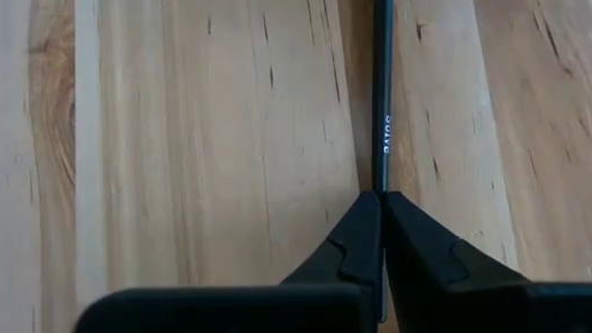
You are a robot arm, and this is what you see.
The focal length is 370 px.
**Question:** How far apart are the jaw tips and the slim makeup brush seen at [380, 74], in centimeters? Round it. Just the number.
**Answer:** 4

